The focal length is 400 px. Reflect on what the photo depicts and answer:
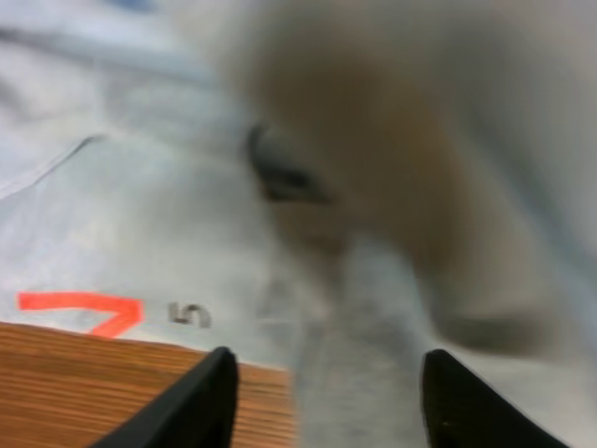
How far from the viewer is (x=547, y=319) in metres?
0.129

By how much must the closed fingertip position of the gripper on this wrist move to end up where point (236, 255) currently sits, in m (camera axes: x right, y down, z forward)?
(-0.027, -0.024, 0.042)

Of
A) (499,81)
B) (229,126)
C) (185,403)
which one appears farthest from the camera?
(229,126)

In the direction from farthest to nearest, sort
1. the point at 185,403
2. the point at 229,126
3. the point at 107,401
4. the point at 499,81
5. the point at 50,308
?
the point at 107,401, the point at 50,308, the point at 229,126, the point at 499,81, the point at 185,403

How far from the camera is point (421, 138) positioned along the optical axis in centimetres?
12.3

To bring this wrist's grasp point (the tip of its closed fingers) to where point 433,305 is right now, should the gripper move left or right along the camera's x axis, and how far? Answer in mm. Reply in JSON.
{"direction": "right", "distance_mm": 40}

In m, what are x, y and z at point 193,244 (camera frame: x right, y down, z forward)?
(-0.035, 0.007, 0.137)

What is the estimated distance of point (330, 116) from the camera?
0.127 metres

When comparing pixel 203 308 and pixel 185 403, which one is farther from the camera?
pixel 203 308

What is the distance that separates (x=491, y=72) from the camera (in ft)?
0.369

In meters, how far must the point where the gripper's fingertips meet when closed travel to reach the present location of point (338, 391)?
0.066

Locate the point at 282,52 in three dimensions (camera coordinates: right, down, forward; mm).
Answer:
(-5, -53, 125)

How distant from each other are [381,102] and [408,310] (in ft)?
0.230

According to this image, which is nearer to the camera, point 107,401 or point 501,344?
point 501,344

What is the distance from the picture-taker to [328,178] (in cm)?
13.1

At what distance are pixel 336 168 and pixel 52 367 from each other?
0.527 feet

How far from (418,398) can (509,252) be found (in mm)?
64

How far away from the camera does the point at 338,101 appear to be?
0.125 m

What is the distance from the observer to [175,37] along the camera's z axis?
0.415 ft

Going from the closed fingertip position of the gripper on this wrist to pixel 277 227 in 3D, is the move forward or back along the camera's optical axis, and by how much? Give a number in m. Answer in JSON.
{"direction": "forward", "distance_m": 0.040}

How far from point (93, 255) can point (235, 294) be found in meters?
0.053

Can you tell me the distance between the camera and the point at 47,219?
0.485 feet

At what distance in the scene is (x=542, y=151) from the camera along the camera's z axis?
115 mm

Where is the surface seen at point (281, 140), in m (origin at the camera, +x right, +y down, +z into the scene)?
(-0.005, -0.027, 0.132)

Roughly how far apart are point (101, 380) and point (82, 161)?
0.103 meters

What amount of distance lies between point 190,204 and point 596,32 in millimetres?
129

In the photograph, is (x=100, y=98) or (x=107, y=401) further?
(x=107, y=401)
